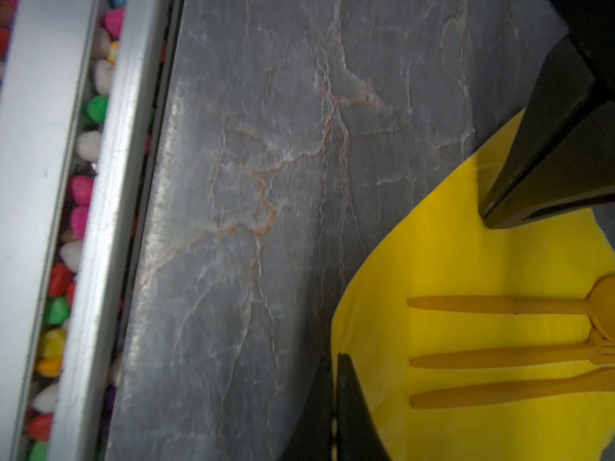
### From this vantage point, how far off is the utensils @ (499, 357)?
13.2 cm.

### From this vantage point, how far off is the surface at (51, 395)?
10.3 cm.

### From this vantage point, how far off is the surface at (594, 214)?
15.6 cm.

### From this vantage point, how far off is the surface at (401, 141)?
12.4 cm.

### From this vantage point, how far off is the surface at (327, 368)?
8.5 cm.

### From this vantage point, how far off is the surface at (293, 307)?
11.4 cm.

